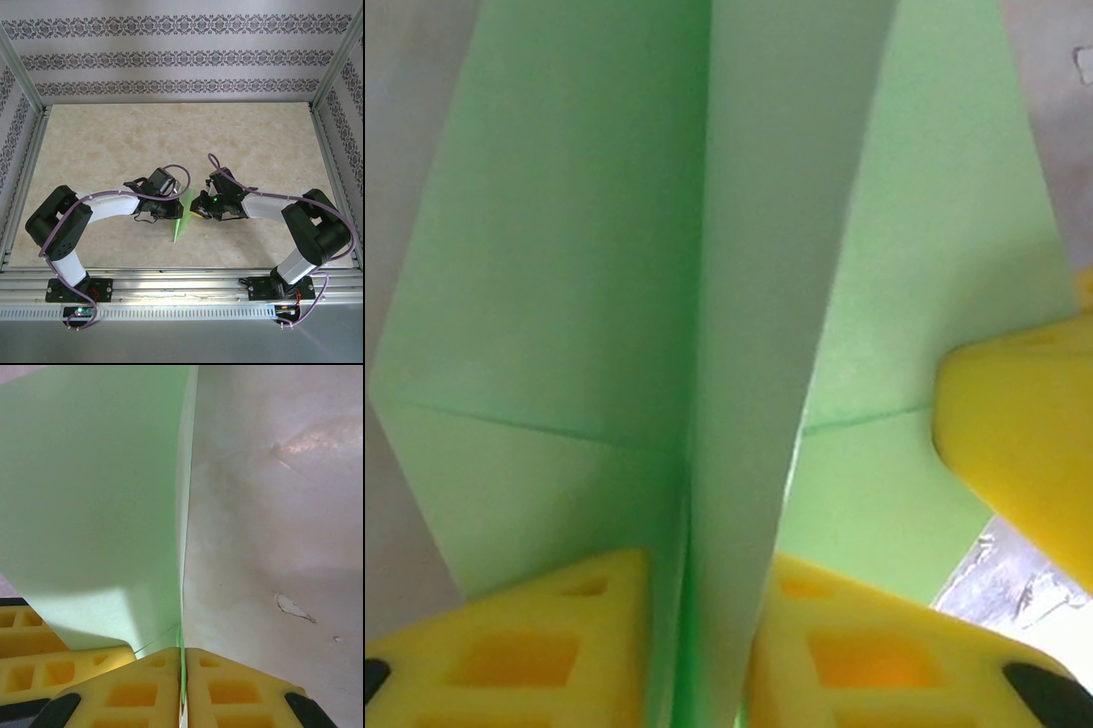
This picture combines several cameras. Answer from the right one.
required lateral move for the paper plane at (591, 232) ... Left
